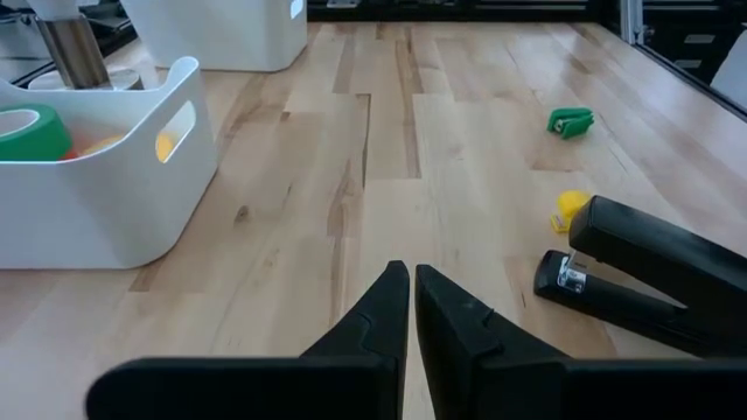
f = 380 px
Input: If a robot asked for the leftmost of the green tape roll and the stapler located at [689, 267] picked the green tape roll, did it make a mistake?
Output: no
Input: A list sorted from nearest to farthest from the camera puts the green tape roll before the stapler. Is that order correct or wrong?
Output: wrong
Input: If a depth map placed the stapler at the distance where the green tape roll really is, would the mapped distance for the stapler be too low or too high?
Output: too high
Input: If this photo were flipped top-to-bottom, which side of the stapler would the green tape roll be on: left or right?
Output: left
